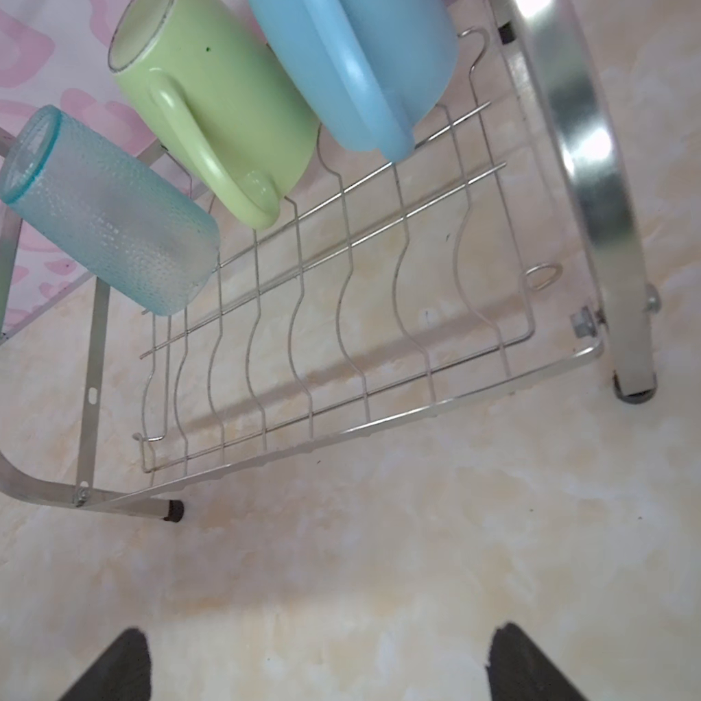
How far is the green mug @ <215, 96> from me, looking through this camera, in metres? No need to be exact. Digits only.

0.24

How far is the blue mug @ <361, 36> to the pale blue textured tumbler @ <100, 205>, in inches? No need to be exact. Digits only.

6

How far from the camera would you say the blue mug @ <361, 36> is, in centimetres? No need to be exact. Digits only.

20

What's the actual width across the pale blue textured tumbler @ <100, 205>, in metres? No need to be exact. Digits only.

0.07

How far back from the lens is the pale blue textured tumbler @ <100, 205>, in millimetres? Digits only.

262

